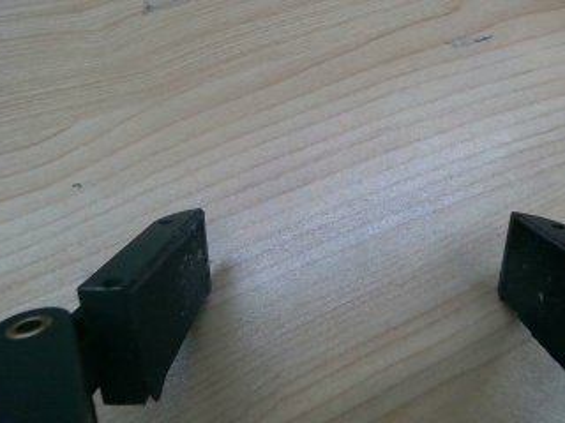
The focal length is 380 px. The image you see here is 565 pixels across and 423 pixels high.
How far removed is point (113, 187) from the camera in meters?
0.12

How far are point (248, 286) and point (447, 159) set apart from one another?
7.5cm

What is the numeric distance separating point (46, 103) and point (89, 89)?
0.01 m

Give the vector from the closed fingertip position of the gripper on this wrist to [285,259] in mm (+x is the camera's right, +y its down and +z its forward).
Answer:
(-19, 6, -2)

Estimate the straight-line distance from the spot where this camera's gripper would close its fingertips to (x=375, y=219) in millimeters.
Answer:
10

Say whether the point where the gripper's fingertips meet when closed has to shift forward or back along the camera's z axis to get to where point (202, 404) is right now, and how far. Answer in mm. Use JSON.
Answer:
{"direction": "back", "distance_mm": 17}

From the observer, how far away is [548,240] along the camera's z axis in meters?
0.07

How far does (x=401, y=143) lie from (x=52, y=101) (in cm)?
12.4

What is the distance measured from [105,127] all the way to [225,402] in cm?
9.8

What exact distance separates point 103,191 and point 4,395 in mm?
83

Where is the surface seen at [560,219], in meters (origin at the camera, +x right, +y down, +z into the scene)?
(0.085, 0.002, 0.109)

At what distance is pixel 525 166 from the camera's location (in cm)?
11.8

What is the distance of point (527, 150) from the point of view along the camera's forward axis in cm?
12.1

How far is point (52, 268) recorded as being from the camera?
0.11 meters

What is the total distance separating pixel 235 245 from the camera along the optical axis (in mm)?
113

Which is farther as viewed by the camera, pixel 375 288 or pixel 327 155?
pixel 327 155

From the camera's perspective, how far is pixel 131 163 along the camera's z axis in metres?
0.13

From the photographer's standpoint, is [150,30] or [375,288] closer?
[375,288]

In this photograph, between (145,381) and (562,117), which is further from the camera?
(562,117)

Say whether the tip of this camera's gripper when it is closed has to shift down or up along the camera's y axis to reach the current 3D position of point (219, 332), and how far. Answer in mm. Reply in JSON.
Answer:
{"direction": "down", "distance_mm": 24}

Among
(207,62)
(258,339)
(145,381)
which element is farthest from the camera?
(207,62)

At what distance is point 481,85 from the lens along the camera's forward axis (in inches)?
5.31

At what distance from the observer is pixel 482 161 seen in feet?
0.39

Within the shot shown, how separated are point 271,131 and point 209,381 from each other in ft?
0.26

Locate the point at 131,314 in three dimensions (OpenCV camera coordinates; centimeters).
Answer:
(-2.4, 1.6, 6.3)

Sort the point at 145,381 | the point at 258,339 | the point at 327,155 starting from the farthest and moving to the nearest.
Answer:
the point at 327,155 → the point at 258,339 → the point at 145,381

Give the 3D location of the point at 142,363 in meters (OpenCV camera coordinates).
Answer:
(-0.023, 0.025, 0.065)
